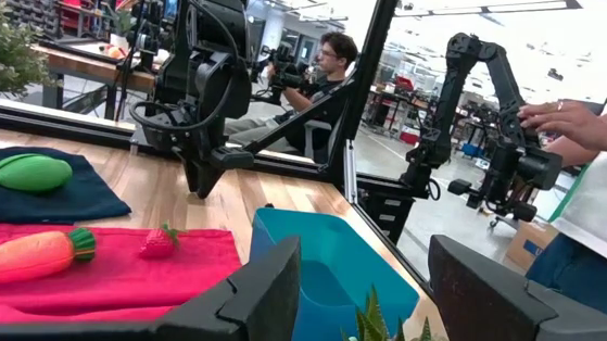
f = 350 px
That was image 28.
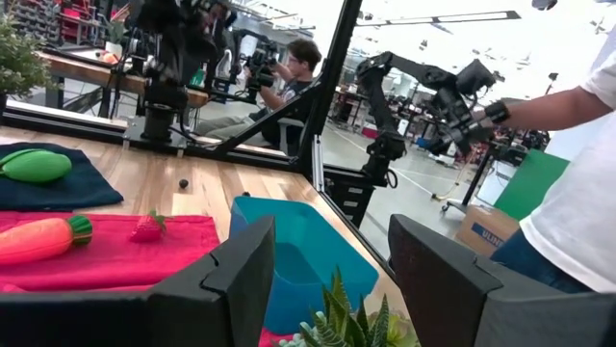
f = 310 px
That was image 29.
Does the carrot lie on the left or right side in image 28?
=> left
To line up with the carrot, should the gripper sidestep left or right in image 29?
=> left
